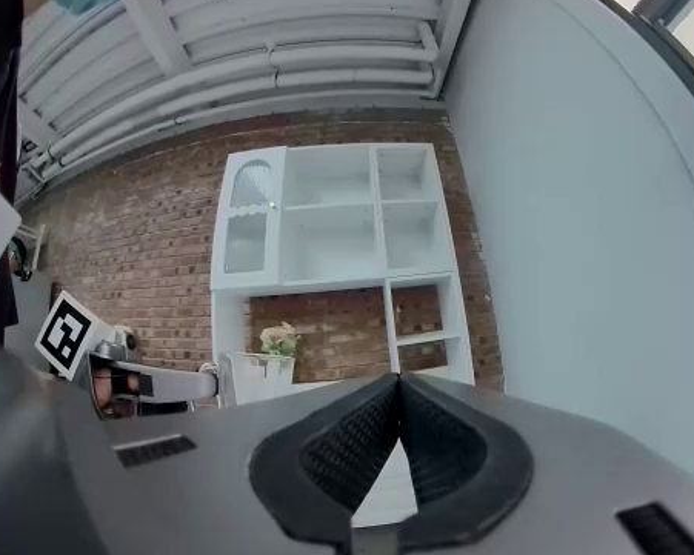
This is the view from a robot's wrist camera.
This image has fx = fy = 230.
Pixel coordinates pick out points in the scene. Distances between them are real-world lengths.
(1) Can you measure the point at x=376, y=119 to the point at x=340, y=146?
Solution: 67.7 centimeters
(2) Say the depth of the point at x=477, y=71.
Solution: 88.4 centimeters
(3) Tell me the distance from the viewpoint to the point at x=407, y=96.
Solution: 144.1 centimeters
(4) Which one is closer to the lens, the point at x=407, y=358 or the point at x=534, y=262, in this image?
Solution: the point at x=534, y=262
(5) Identify whichever of the point at x=225, y=102 and the point at x=340, y=146 lies farther from the camera.
Solution: the point at x=225, y=102
